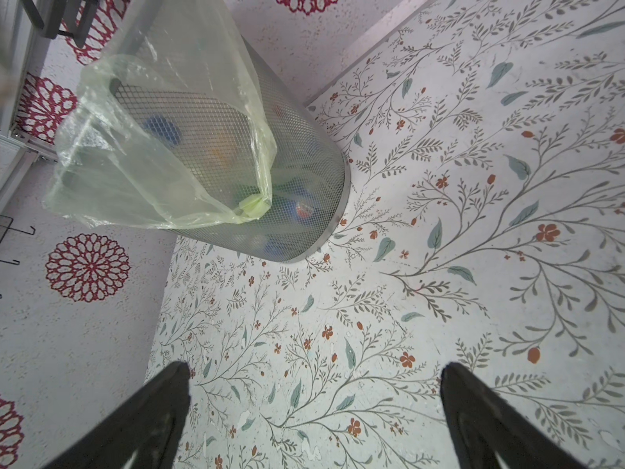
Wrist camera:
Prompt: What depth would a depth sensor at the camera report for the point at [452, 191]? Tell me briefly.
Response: Approximately 28.4 cm.

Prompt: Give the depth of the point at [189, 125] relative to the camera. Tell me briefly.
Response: Looks like 20.7 cm.

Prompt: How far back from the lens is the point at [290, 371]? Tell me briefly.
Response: Roughly 35.7 cm.

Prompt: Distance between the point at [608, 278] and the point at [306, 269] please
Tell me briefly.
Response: Around 30.7 cm.

